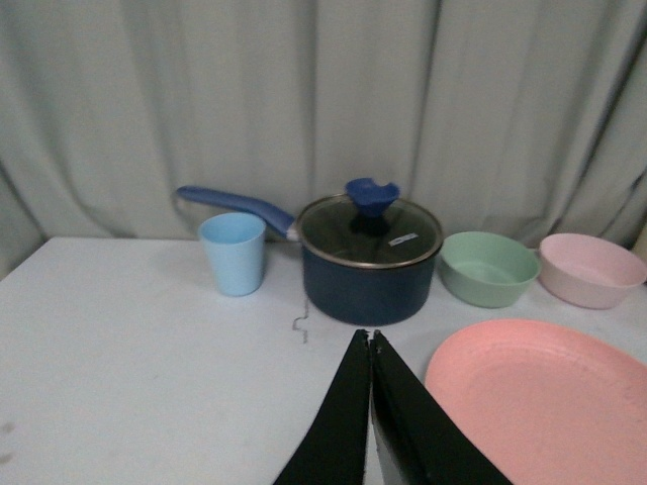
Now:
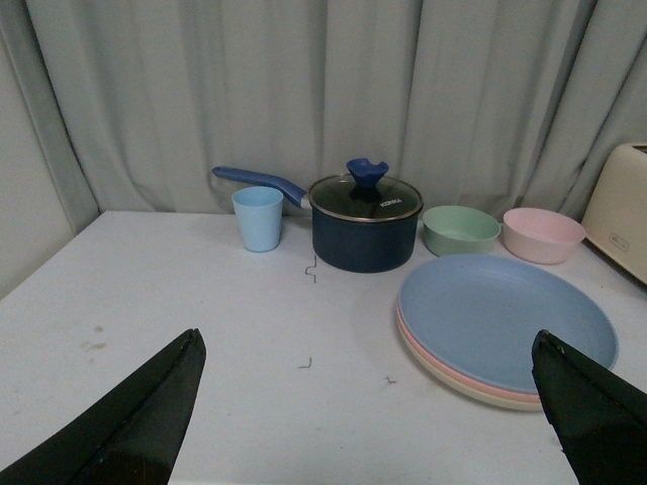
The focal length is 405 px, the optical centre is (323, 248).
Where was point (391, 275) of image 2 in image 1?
[404, 329]
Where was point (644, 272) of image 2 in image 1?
out of view
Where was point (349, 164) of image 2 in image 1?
[348, 186]
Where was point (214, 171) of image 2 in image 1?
[180, 192]
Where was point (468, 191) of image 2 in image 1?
[494, 213]
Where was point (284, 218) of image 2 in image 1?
[268, 247]
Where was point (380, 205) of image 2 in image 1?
[389, 243]
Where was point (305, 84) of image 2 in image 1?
[291, 82]
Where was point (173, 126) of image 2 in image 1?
[123, 137]
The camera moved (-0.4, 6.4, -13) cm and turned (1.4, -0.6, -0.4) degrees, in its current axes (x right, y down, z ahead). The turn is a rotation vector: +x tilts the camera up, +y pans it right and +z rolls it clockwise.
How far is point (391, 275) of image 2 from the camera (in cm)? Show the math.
Match in image 1: (404, 329)
Lens distortion: small
Corrected for the turn = (404, 329) rotated by (-1.4, 0.6, 0.4) degrees = (408, 340)
Parallax in y = 340 - 275 = 65 px
Pixels from centre = 340 - 248 = 92 px
Depth = (focal length · move down - pixels from centre · move ahead) / parallax = (405 · 6.4 - 92 · (-13)) / 65 = (2592 - (-1196)) / 65 = 3788 / 65 = 58.3 cm
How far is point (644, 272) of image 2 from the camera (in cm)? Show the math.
Match in image 1: out of view, so can't triangulate
Estimated depth ≈ 55.5 cm
